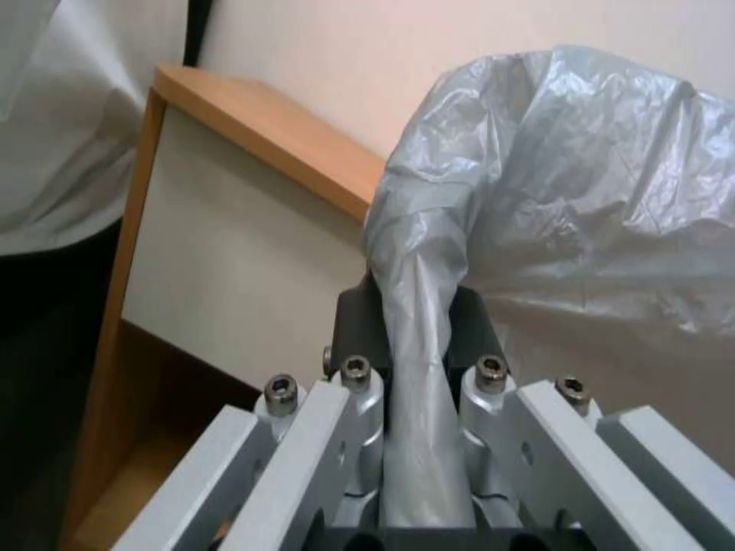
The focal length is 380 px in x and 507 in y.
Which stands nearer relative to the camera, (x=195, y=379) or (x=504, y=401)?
(x=504, y=401)

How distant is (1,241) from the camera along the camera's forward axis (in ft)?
0.871

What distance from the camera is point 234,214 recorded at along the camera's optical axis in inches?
11.42

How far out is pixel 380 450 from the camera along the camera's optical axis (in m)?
0.098

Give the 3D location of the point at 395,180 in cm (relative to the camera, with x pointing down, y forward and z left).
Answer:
(-2.3, 12.3, -0.9)

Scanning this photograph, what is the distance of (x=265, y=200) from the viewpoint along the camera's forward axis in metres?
0.287

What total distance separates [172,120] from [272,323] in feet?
0.452

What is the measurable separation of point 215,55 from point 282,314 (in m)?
0.414

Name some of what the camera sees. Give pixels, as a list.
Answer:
- film (551, 190)

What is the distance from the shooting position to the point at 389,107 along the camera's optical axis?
0.594 metres

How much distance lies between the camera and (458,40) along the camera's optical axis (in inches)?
22.49

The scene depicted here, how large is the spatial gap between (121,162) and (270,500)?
414 mm

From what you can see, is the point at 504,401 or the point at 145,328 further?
the point at 145,328

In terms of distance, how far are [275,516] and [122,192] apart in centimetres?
42.3

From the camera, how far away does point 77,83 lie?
287 millimetres

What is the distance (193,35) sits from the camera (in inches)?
21.21

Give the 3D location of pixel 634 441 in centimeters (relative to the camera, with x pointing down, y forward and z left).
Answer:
(2.6, 7.7, -5.5)

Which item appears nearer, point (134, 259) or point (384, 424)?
point (384, 424)
